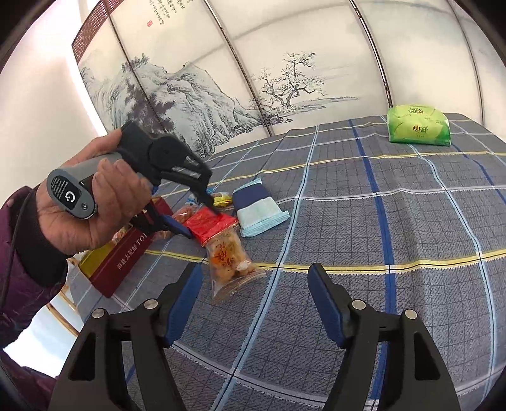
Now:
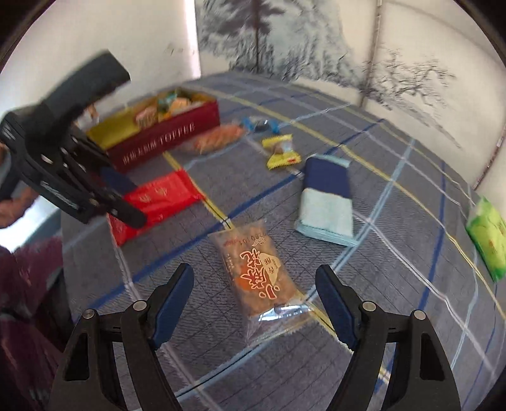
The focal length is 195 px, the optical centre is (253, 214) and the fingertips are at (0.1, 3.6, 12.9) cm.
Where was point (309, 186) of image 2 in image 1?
[238, 209]
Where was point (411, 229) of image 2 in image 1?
[337, 178]
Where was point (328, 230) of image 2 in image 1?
[262, 219]
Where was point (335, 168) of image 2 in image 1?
[252, 188]
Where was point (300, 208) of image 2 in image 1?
[239, 223]
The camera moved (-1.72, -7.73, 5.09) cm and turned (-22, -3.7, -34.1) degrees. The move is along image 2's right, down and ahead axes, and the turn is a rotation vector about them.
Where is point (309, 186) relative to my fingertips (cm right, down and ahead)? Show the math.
Same point in image 1: (238, 209)
Lens distortion: small
With the camera's turn undone = (238, 209) rotated by (22, 3.7, 34.1) degrees = (278, 129)
Disparity in y = 129 - 186 = -57 px
Pixels from centre = 129 - 214 = -85 px
Depth = (focal length * move down - pixels from centre * move ahead) / disparity = (195 * (-7.73) - (-85) * 5.09) / (-57) = (-1507.35 - (-432.65)) / (-57) = -1074.7 / (-57) = 18.9 cm
Right of the camera ≈ 5.6 cm
Down from the camera ≈ -2.8 cm
Offset = (right, down, depth) - fingertips = (5.6, -2.8, 18.9) - (0.1, 3.6, 12.9) = (5.5, -6.4, 6.0) cm
Is that point where the fingertips would close? no
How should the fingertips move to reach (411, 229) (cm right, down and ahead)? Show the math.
Same point in image 1: (337, 178)
Lens distortion: large, but it has little effect on this depth
With the camera's turn undone = (337, 178) rotated by (22, 3.7, 34.1) degrees = (391, 162)
Disparity in y = 162 - 229 = -67 px
Pixels from centre = 162 - 214 = -52 px
Depth = (focal length * move down - pixels from centre * move ahead) / disparity = (195 * (-7.73) - (-52) * 5.09) / (-67) = (-1507.35 - (-264.68)) / (-67) = -1242.67 / (-67) = 18.5 cm
Right of the camera ≈ 19.7 cm
Down from the camera ≈ 1.9 cm
Offset = (right, down, depth) - fingertips = (19.7, 1.9, 18.5) - (0.1, 3.6, 12.9) = (19.6, -1.7, 5.6) cm
Is that point where the fingertips would close? no
